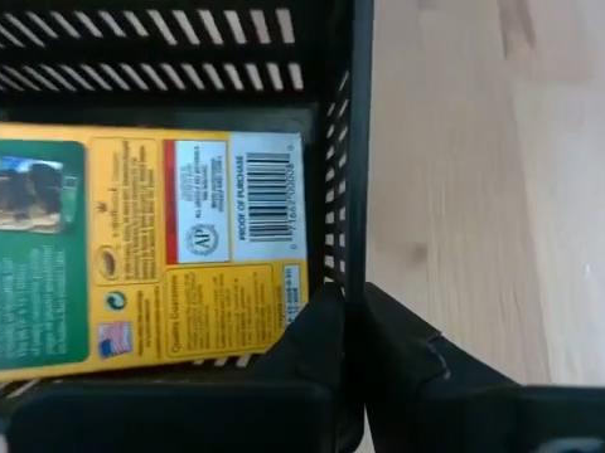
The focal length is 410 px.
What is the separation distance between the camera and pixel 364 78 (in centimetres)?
9.9

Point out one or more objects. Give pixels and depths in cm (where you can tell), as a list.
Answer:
- small black basket [345,189]
- yellow printed packet [130,253]: 12.2 cm

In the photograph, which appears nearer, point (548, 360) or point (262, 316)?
point (262, 316)

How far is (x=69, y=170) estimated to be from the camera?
0.120 m

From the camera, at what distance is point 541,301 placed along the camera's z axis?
16.1 centimetres

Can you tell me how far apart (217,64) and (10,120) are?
9.3cm

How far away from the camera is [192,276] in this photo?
0.125m

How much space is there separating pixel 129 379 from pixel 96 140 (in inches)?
2.82

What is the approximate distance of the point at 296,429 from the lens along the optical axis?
36mm

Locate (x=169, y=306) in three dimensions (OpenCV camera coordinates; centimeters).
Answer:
(-4.0, 2.4, 12.3)

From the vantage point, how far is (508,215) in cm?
17.6

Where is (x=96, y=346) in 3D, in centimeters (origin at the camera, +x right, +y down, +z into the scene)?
(-5.9, 3.5, 11.7)

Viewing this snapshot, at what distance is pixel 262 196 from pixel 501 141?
0.125 metres

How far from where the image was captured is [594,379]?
0.492 feet

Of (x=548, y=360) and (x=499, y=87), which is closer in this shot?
(x=548, y=360)

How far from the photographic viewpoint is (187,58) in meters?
0.148

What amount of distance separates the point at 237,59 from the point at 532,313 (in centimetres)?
14.9

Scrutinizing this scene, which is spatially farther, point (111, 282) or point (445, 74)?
point (445, 74)
